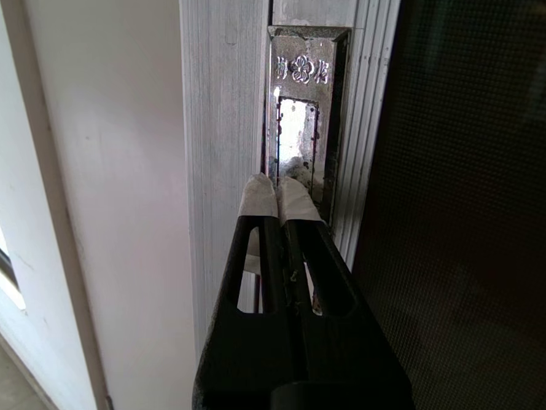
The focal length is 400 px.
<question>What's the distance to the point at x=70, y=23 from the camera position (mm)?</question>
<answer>Close to 535 mm.</answer>
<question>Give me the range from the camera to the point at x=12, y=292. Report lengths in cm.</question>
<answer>132.4 cm from the camera.</answer>
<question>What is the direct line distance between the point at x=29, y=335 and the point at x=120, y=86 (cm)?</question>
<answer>It comes to 118.4 cm.</answer>
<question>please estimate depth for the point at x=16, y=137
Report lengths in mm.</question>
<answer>About 747 mm from the camera.</answer>
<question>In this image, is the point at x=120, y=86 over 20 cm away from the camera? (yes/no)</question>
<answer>yes</answer>
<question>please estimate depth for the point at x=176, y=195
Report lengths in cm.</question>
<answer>Somewhere near 52.0 cm.</answer>
